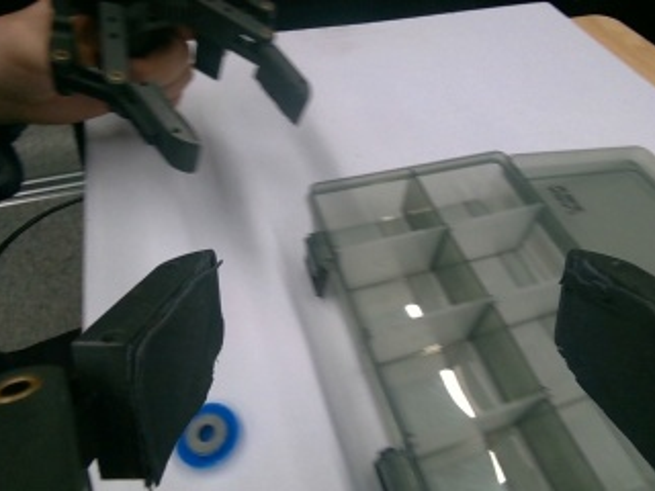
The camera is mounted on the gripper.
estimated depth of the surface at x=181, y=91 = 28 centimetres
depth order the surface at x=357, y=314 vs the surface at x=598, y=371 - farther = The surface at x=357, y=314
distance from the surface at x=453, y=136 to the surface at x=434, y=418 = 22 centimetres
estimated depth of the surface at x=260, y=363 = 23 centimetres
depth at the surface at x=453, y=136 = 35 centimetres
est. distance the surface at x=357, y=314 to the surface at x=91, y=170 = 23 centimetres
the surface at x=91, y=170 camera distance = 32 centimetres
the surface at x=598, y=371 → the surface at x=181, y=91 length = 28 centimetres
